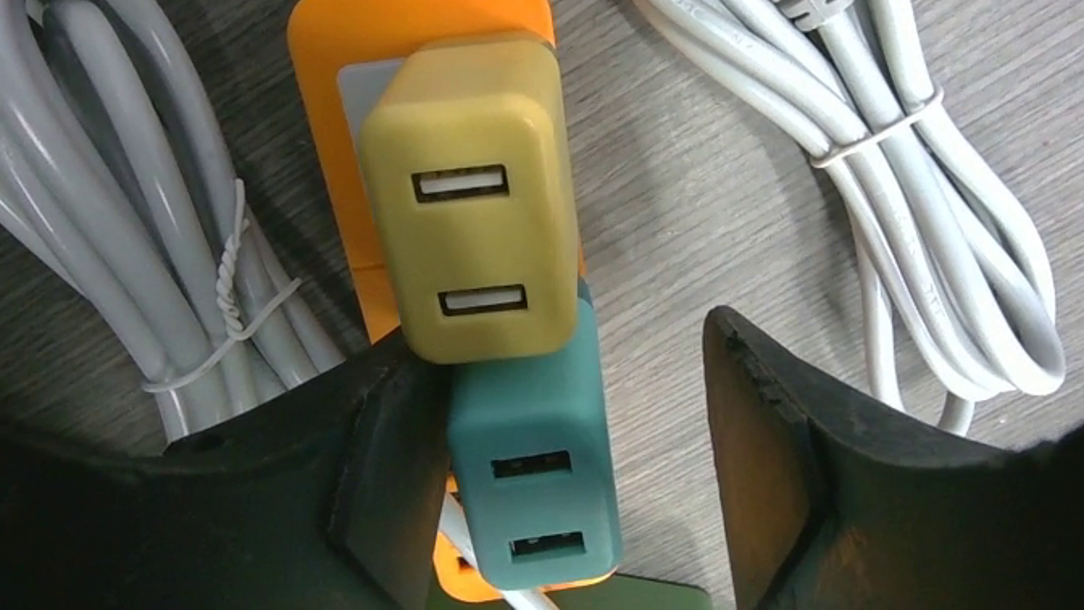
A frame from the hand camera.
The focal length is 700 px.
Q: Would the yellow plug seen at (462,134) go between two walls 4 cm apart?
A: Yes.
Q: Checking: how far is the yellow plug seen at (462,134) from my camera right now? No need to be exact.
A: 9 cm.
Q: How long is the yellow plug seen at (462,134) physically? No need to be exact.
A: 5 cm.
